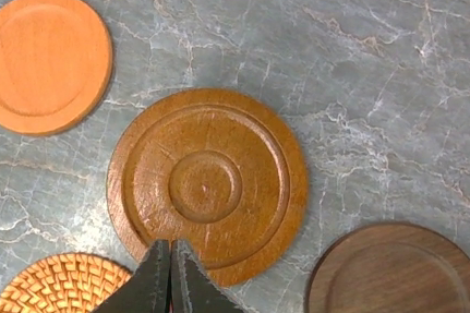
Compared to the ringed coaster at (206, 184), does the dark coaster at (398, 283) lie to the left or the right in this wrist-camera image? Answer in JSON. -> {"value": "right"}
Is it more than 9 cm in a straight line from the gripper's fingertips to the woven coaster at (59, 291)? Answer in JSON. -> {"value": true}
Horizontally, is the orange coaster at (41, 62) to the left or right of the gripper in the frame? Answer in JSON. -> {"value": "left"}
